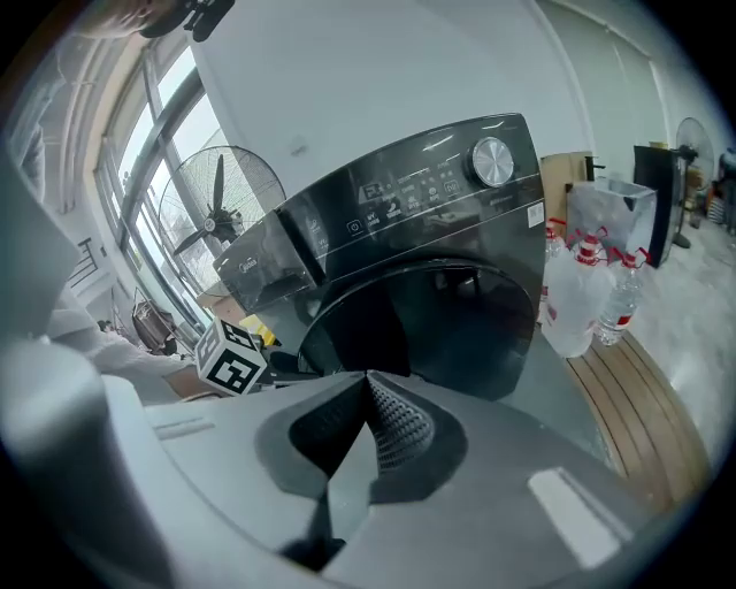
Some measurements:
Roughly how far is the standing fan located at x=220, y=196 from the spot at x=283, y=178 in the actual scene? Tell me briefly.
About 36.5 centimeters apart.

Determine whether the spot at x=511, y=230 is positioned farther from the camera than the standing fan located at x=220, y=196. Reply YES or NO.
NO

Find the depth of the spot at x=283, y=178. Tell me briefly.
Maybe 84.9 centimeters.

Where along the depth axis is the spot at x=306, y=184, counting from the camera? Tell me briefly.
About 86.4 centimeters.

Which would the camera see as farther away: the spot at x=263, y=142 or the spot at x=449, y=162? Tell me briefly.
It would be the spot at x=263, y=142.

